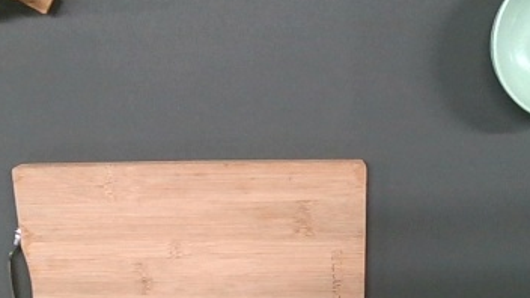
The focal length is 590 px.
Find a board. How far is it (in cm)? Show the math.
Location: (191, 273)
Edge pixels: (30, 280), (364, 276)
Size in the image = √((364 − 30)² + (280 − 276)²) = 334 px
Physical size ≈ 32.6 cm
Depth = focal length × physical size / size in the image = 590 × 32.6 / 334 = 57.6 cm
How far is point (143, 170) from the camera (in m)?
0.54
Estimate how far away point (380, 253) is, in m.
0.56
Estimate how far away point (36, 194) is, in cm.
55.0
